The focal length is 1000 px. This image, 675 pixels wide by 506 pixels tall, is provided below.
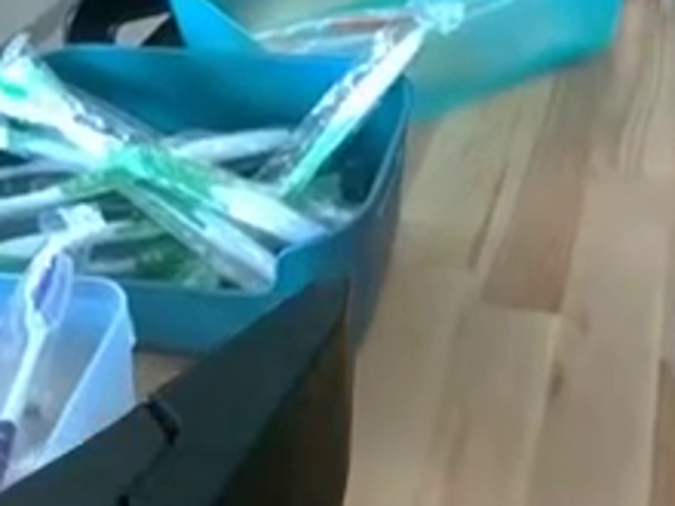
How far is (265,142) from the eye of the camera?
472mm

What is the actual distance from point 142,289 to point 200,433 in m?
0.340

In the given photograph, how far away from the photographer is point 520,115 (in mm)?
577

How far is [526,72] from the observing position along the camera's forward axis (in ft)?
1.984

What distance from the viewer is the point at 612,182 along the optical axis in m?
0.516

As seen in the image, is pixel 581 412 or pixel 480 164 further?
pixel 480 164

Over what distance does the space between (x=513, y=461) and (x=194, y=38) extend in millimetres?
355

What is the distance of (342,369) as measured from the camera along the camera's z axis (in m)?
0.095

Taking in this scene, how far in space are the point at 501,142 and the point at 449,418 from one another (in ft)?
0.675

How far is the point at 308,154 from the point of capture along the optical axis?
45.6 centimetres

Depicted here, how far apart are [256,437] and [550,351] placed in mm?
367

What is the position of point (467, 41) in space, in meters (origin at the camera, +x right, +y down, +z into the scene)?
(0.077, -0.124, 0.570)

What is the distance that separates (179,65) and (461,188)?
158mm

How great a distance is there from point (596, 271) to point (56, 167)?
248 millimetres

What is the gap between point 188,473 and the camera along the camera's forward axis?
6.8cm

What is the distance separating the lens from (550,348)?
1.399 ft

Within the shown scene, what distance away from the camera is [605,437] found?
0.386 meters

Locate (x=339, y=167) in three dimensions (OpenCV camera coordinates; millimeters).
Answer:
(2, -43, 488)

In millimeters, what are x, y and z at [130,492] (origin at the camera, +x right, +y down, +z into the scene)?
(-13, 15, 66)
